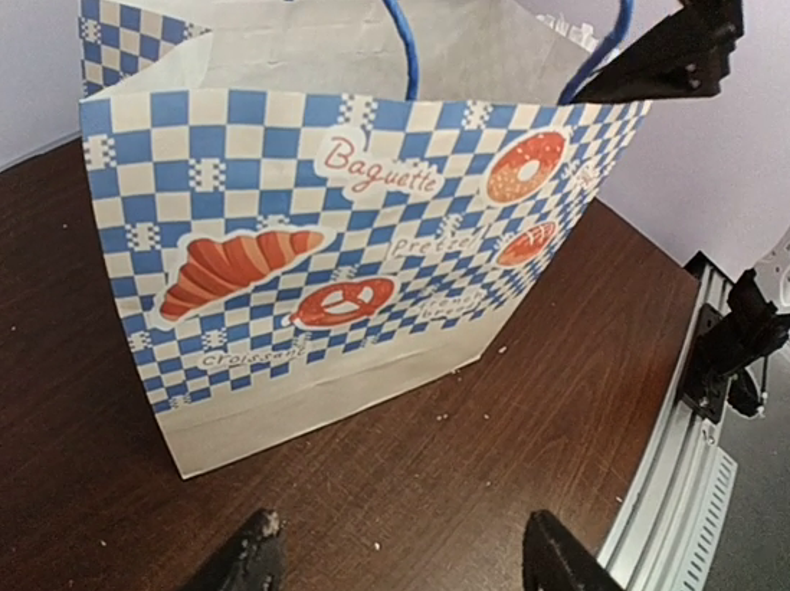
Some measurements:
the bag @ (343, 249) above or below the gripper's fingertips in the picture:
Above
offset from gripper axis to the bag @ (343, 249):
Left: 2.5cm, up: 1.8cm
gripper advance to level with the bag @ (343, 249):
12.4cm
